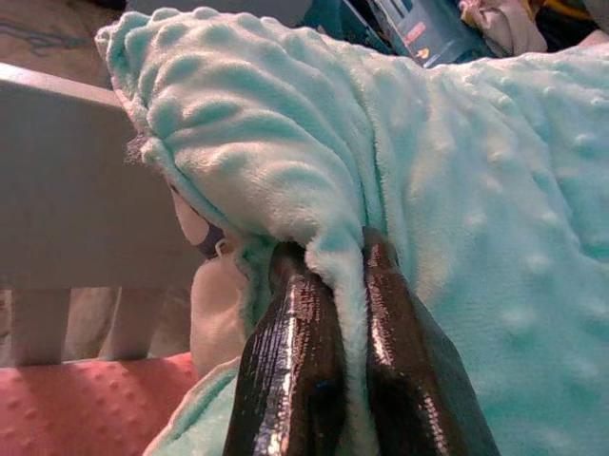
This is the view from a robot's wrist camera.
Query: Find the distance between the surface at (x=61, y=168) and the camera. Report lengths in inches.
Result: That's 11.4 in.
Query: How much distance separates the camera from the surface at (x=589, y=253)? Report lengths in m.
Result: Maybe 0.130 m.
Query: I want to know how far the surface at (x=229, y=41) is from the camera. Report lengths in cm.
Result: Estimated at 12.8 cm.
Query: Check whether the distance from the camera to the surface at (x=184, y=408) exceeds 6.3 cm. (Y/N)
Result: Y
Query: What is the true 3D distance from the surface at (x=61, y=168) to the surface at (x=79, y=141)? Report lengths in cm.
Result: Roughly 2.6 cm in a straight line.
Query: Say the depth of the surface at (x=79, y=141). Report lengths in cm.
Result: The camera is 28.5 cm from the surface at (x=79, y=141).
